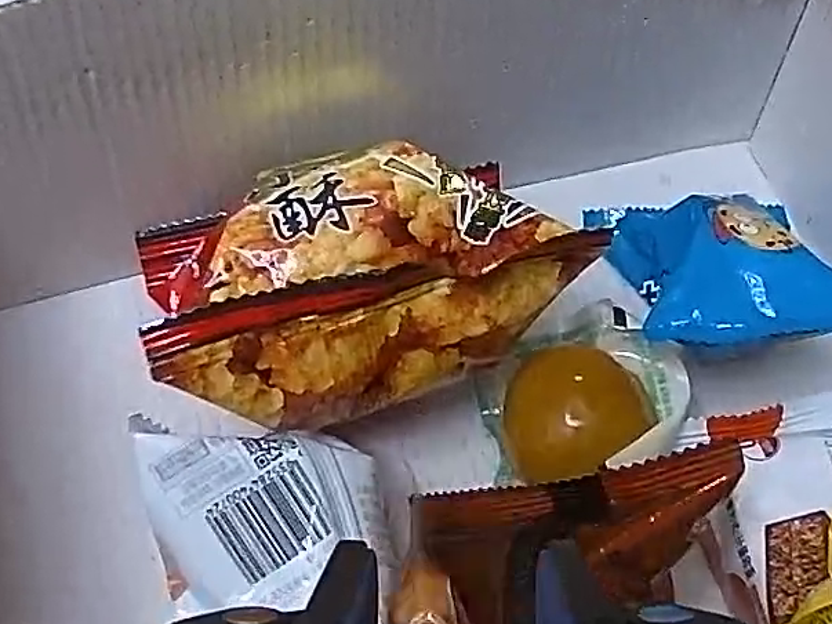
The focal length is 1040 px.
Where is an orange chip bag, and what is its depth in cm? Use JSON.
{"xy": [371, 275], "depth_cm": 21.9}
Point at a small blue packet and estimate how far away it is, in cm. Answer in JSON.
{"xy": [725, 275], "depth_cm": 25.9}
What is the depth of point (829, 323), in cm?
25.3
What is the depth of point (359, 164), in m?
0.234
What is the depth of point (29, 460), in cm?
26.3
